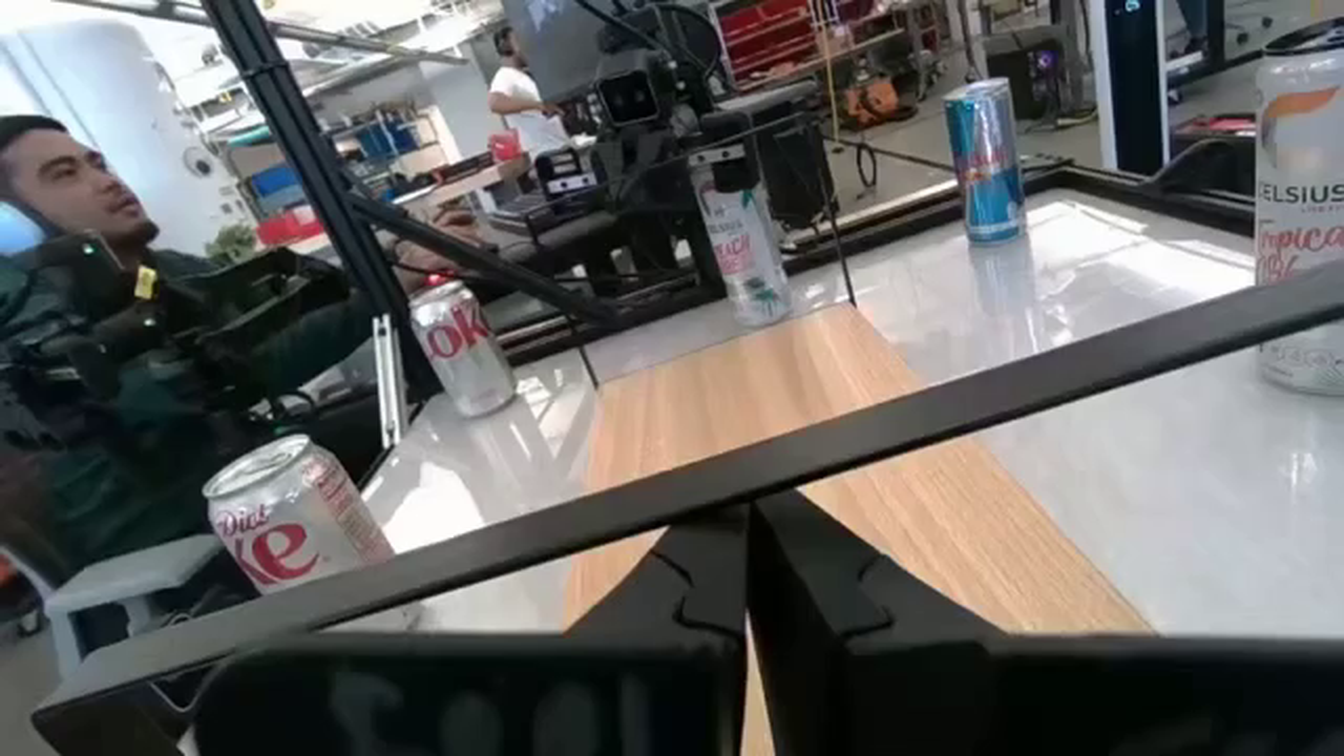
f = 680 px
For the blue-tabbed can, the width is 51 millimetres.
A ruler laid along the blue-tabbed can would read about 142 millimetres.
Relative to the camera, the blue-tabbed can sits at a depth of 582 millimetres.
